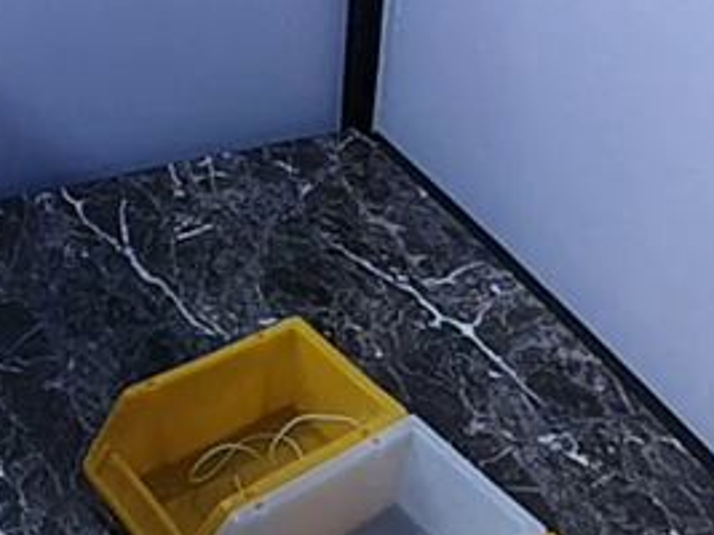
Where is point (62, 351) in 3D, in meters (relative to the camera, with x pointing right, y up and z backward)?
(-0.237, -0.069, -0.713)

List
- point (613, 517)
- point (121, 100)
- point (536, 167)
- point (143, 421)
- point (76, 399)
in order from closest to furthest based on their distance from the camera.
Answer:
point (143, 421)
point (613, 517)
point (76, 399)
point (536, 167)
point (121, 100)

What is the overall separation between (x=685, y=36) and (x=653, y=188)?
12.8cm

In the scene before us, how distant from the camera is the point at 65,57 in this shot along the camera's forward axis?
893mm

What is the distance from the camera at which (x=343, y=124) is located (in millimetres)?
1120

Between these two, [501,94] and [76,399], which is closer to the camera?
[76,399]

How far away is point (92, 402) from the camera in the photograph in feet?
2.195

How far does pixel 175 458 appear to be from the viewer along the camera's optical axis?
24.46 inches

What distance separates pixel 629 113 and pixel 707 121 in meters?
0.082

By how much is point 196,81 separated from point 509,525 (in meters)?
0.642

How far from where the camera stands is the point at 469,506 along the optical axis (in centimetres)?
55.2

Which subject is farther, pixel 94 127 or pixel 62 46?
pixel 94 127

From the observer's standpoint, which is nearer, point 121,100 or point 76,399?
point 76,399

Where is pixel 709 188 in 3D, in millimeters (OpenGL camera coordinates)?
(267, 58, -656)

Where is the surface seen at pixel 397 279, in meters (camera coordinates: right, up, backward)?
(0.036, -0.011, -0.833)

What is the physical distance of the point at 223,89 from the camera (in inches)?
39.83

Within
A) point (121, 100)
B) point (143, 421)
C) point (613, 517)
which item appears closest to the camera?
point (143, 421)

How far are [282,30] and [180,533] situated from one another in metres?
0.618

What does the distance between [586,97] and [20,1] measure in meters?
0.546

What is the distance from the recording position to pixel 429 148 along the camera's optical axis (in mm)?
1002

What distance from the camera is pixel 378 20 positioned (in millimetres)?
1034

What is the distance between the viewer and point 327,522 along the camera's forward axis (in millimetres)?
567

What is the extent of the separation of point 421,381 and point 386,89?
0.445 metres
